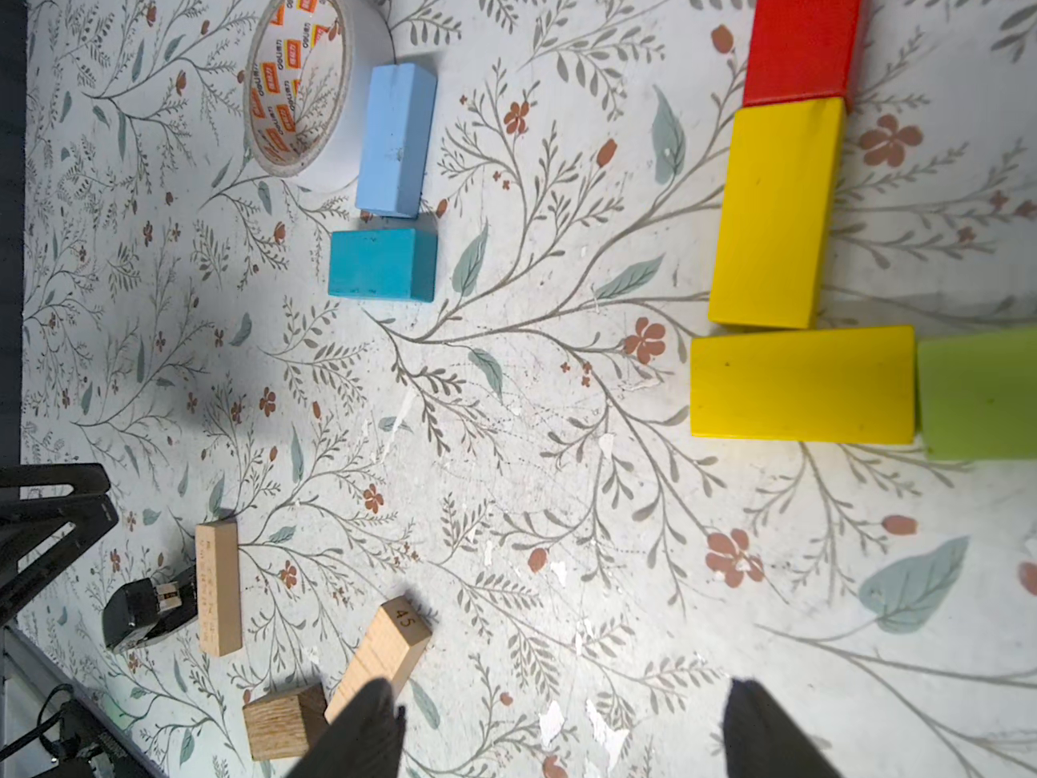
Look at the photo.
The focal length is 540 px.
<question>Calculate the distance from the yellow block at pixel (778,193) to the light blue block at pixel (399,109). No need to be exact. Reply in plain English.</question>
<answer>Just about 7 inches.</answer>
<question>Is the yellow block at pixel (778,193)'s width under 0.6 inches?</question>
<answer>Nope</answer>
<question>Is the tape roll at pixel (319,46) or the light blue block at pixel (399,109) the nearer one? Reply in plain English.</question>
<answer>The light blue block, I think.</answer>
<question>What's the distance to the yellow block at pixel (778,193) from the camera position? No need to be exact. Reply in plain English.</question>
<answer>Its depth is about 6 inches.</answer>
